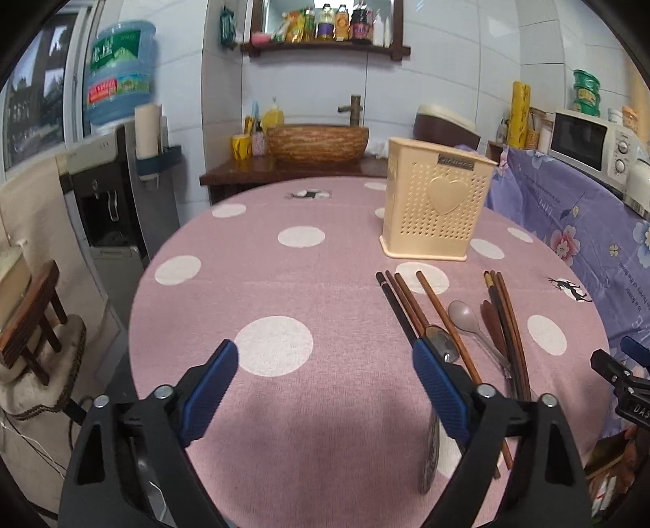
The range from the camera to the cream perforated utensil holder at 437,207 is 286 mm.
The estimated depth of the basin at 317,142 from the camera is 706 mm.
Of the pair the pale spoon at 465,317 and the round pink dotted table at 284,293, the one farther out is the round pink dotted table.
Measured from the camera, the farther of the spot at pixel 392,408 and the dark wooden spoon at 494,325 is the dark wooden spoon at 494,325.
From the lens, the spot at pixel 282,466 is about 123 mm away.
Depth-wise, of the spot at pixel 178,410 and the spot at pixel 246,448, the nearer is the spot at pixel 178,410.
